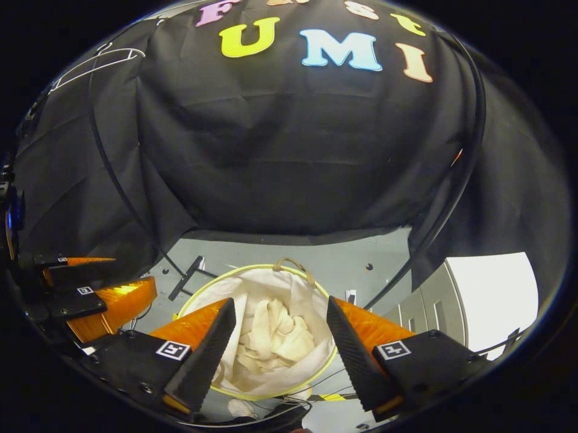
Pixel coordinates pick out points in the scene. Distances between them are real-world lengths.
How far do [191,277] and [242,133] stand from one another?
87.4 cm

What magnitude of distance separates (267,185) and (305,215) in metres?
0.263

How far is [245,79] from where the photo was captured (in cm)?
54.2

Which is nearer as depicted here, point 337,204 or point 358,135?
point 358,135

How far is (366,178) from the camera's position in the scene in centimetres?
82.5

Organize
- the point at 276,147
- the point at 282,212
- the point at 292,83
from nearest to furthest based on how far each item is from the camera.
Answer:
the point at 292,83, the point at 276,147, the point at 282,212

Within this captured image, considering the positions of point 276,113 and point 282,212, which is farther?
point 282,212

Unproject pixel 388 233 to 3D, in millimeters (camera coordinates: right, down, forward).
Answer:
(592, 112, 1029)

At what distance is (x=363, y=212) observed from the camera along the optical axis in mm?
965

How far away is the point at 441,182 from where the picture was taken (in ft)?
2.564

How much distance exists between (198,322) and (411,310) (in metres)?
0.434

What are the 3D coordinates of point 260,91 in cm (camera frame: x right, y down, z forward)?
(-10.3, -54.4, 58.1)

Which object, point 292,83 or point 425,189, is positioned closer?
point 292,83

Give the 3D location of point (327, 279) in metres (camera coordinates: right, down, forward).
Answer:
(0.185, 0.339, 0.861)

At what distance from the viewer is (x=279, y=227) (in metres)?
1.027

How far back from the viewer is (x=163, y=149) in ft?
2.341

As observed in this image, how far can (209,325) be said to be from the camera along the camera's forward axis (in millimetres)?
103

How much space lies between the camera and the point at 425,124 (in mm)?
621

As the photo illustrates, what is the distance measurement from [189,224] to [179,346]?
3.605 ft

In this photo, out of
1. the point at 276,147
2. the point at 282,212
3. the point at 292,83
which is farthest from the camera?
the point at 282,212

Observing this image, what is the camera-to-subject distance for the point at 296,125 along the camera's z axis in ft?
2.208

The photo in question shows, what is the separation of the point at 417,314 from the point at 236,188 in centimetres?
86.8

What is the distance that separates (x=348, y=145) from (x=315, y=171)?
194 mm
